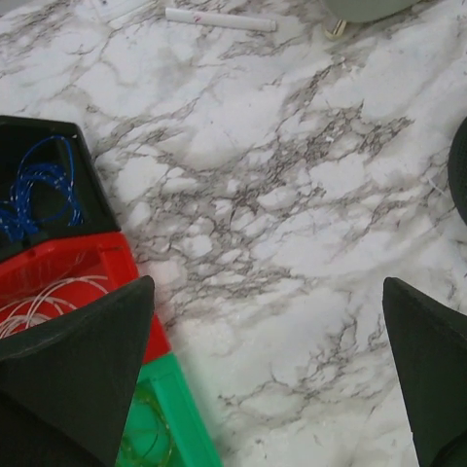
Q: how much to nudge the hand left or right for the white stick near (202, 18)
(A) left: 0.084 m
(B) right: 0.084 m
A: A
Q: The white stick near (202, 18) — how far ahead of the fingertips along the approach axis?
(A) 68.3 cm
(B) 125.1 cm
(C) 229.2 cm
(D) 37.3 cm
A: D
